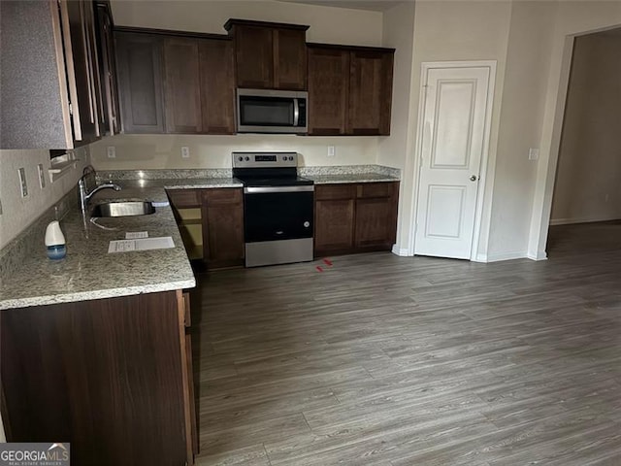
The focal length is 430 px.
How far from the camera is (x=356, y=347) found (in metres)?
2.87

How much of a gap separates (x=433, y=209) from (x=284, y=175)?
1715 mm

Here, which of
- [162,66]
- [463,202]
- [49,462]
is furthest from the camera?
[463,202]

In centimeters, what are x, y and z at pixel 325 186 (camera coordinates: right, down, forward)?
(16, -50, 459)

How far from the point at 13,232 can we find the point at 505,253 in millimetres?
4636

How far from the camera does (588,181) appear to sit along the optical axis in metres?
6.78

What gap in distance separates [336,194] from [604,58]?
4.91 metres

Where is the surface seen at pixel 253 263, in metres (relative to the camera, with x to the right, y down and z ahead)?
(-0.59, 0.32, 4.43)

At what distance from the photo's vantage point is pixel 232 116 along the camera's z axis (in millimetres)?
4258

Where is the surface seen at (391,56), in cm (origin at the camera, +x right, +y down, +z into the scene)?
(91, -197, 476)

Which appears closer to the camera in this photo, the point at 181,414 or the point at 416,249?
the point at 181,414

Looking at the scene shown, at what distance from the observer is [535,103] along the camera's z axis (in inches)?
178

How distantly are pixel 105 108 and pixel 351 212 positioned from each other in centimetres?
293

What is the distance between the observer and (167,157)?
446 centimetres

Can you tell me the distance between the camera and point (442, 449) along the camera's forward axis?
195 centimetres

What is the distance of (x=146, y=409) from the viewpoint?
163 cm

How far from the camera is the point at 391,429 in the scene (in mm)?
2084

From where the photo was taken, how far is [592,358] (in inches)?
108

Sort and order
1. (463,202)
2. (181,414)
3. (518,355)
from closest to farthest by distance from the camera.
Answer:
1. (181,414)
2. (518,355)
3. (463,202)

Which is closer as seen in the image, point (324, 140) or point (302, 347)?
point (302, 347)

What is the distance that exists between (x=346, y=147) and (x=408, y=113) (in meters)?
0.88

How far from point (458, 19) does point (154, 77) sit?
10.0ft

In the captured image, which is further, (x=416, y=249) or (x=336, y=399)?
(x=416, y=249)
